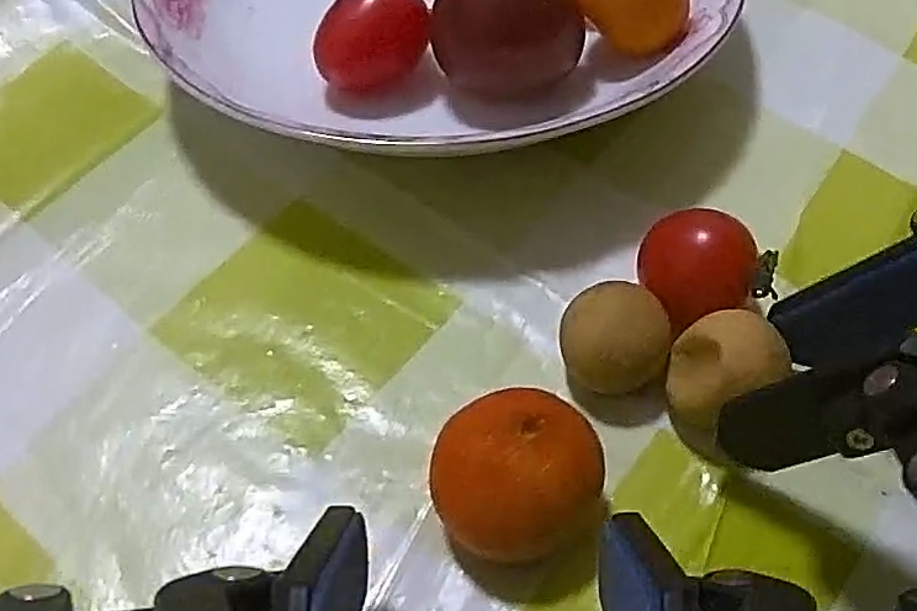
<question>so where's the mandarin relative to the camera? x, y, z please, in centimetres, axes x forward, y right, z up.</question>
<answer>(17.0, 0.6, -2.9)</answer>
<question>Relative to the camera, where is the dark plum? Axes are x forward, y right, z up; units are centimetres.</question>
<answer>(22.9, 0.6, 7.6)</answer>
